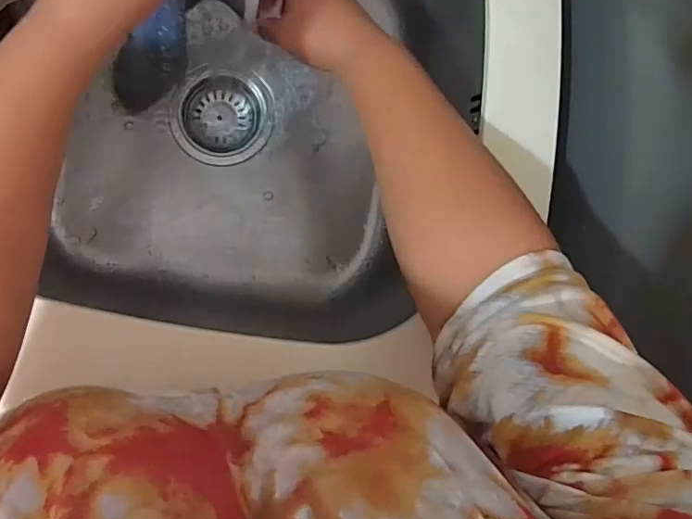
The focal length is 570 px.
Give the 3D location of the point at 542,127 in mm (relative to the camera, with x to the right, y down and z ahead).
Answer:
(160, -103, 429)

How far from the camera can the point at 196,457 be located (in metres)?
0.21

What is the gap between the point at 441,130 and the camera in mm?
375

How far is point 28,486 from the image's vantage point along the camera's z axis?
16.3 cm

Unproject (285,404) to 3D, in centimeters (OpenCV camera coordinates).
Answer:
(-2.7, 6.6, 25.4)

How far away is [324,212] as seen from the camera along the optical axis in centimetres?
60.8

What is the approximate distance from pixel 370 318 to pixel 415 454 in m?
0.31

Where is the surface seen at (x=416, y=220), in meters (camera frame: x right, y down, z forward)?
(0.046, -0.025, 0.365)

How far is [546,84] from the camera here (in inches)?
16.98

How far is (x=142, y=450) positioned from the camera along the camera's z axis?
0.635 ft

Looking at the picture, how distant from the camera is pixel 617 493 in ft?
0.65

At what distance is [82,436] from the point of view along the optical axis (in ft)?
0.62

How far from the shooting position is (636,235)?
411 millimetres
